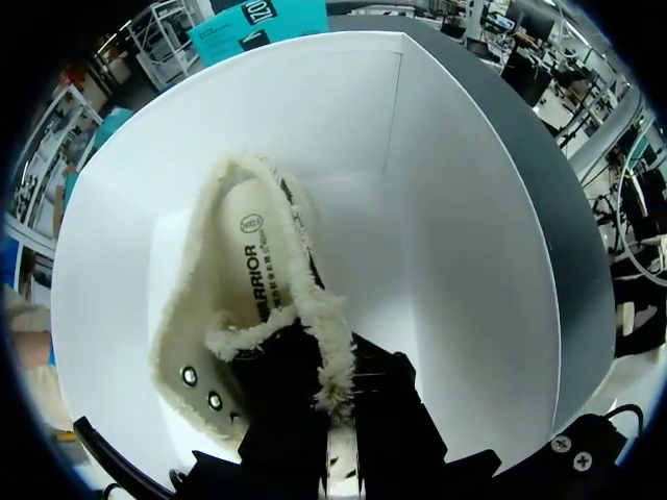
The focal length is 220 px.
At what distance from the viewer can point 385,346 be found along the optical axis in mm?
161

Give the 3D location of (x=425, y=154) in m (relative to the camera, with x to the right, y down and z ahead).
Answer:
(0.047, -0.055, 0.105)

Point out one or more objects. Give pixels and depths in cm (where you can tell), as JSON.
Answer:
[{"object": "white shoebox", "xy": [469, 261], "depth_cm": 8.3}, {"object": "shoe", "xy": [251, 282]}]

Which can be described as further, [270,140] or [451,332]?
[270,140]

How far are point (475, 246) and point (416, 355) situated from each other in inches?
4.61

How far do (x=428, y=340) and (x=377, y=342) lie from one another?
0.04 meters

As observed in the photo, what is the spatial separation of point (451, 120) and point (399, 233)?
12.0cm

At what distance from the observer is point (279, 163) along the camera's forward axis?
0.562 feet

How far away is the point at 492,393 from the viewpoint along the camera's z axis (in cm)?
6.1

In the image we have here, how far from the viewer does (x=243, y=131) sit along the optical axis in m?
0.13

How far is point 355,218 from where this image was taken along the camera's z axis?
0.625 ft

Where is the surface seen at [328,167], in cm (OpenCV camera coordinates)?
(-1.0, -8.0, 18.8)

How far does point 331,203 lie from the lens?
0.20 metres

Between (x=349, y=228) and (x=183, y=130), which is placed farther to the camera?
(x=349, y=228)

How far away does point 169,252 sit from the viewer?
194mm

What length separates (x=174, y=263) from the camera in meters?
0.19

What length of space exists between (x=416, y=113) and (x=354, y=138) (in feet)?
0.21
